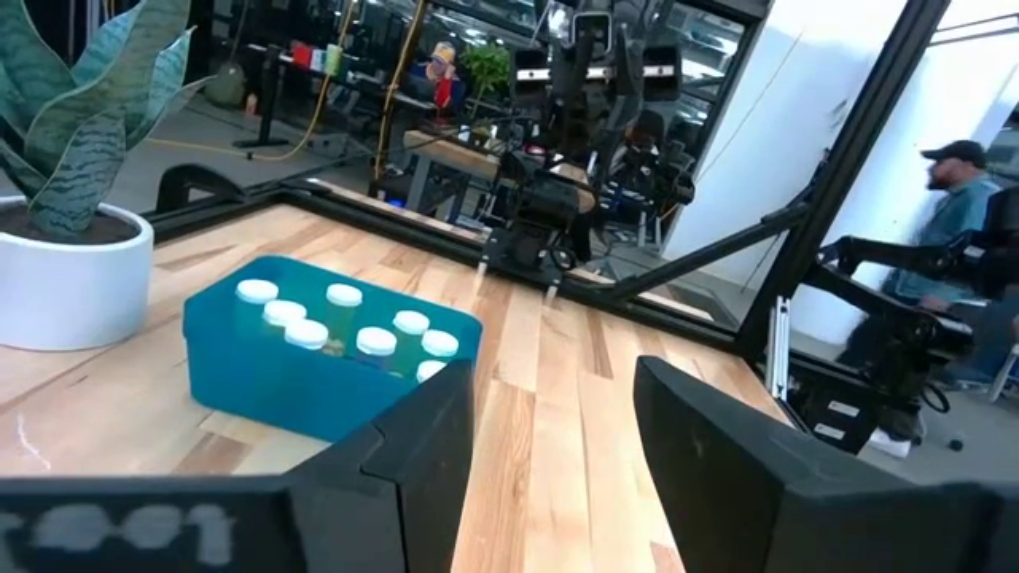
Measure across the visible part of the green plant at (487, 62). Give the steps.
True span ≈ 23.5 cm
Edges: (482, 46), (496, 88)
Span in the image = √((496 − 482)² + (88 − 46)²) = 44 px
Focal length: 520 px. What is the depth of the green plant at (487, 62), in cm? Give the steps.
Distance from the camera = focal length × true span ÷ span in the image = 520 × 23.5 ÷ 44 = 277.7 cm
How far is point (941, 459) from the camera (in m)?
2.656
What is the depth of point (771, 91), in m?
3.683
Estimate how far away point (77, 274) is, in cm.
32.3
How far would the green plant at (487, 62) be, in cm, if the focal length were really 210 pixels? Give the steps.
Distance from the camera = focal length × true span ÷ span in the image = 210 × 23.5 ÷ 44 = 112.2 cm
